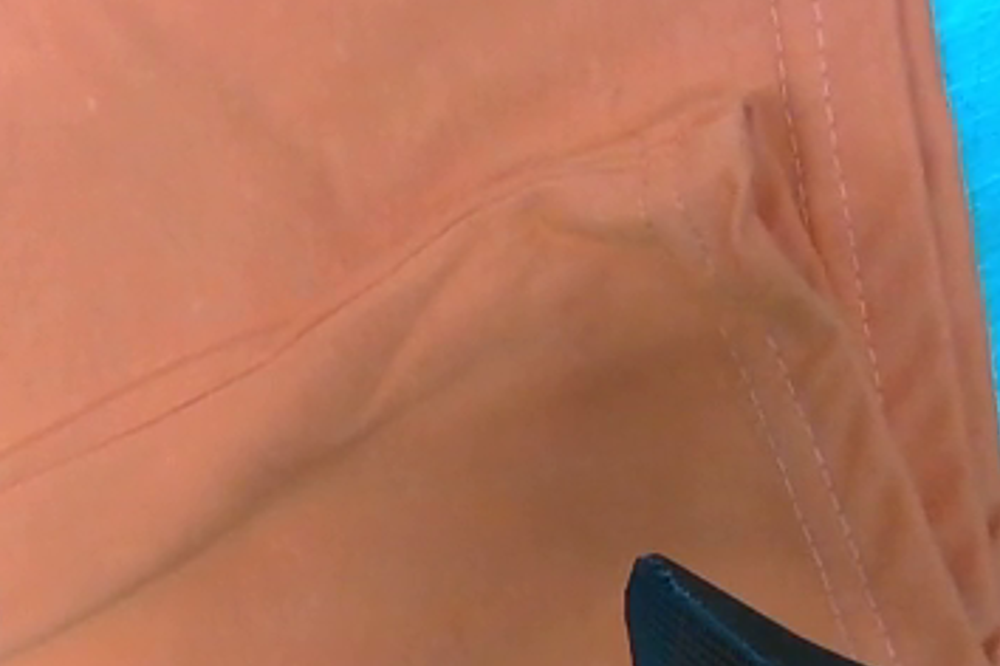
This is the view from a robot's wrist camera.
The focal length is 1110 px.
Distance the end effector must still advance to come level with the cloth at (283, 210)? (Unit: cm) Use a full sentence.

In the pointing direction, the distance still to close between the jaws and the cloth at (283, 210) is 8.2cm.

